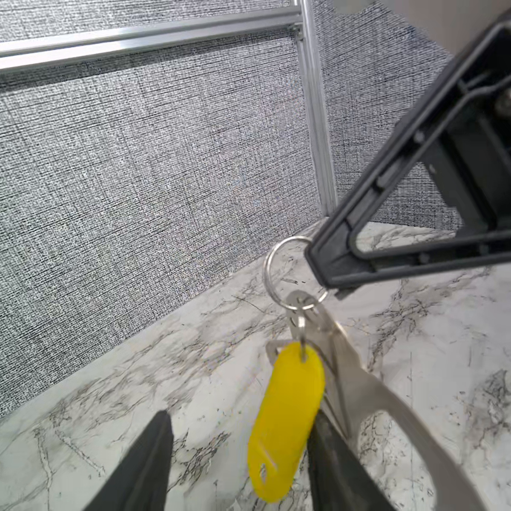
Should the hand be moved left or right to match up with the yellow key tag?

The answer is right.

